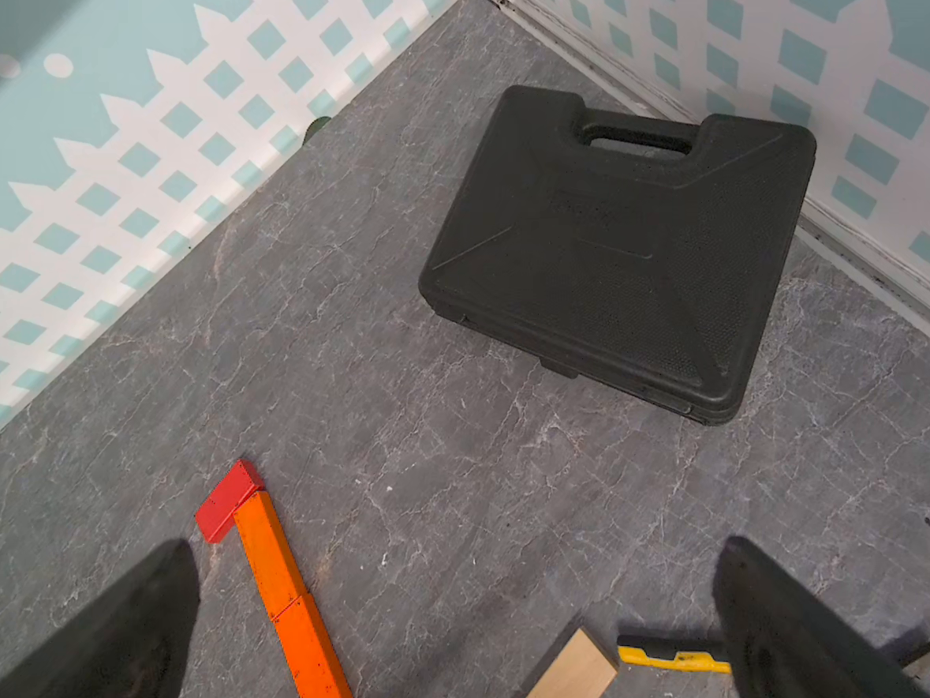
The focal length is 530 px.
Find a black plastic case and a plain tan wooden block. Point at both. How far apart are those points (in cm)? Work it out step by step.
Black plastic case: pixel (609, 253), depth ≈ 36.5 cm
Plain tan wooden block: pixel (577, 677), depth ≈ 32.4 cm
Offset across the image ≈ 24.6 cm
Depth offset = 36.5 − 32.4 = 4.1 cm
Total distance = √(offset across the image² + depth offset²) = √(24.6² + 4.1²) = 24.9 cm
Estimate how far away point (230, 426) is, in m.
0.51
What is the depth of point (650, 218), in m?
0.36
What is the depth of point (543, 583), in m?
0.36
